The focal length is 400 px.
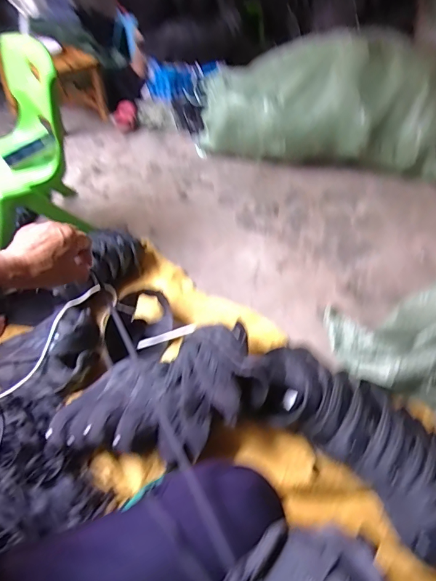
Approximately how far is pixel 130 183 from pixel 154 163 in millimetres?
190

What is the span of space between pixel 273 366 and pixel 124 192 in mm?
934

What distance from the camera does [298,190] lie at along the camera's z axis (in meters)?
1.447

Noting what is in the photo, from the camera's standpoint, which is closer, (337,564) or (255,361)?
(337,564)

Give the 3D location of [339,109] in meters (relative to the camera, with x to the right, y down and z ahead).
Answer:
(0.409, -0.608, 1.371)

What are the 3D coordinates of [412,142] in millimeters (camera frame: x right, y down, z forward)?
(694, -524, 1436)

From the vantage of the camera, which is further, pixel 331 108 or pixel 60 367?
pixel 331 108

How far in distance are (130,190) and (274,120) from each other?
22.71 inches

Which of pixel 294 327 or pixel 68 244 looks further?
pixel 294 327

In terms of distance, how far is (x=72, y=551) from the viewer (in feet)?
1.151

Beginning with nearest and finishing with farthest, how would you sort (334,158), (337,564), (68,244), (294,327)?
(337,564) → (68,244) → (294,327) → (334,158)

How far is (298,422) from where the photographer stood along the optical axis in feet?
2.576

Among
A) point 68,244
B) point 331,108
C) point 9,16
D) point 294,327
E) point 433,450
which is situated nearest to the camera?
point 68,244

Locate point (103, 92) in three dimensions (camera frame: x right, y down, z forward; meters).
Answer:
(-0.562, -0.969, 2.006)

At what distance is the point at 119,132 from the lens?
5.862 feet

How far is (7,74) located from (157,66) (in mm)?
774

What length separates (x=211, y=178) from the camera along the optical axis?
162.4 cm

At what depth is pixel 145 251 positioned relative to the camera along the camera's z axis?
120.6 centimetres

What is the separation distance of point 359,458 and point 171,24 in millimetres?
1933

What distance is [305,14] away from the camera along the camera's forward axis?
2437 millimetres

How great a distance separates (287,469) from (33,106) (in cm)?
113.2

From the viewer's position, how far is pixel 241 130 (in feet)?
5.133

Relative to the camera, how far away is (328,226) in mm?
1446
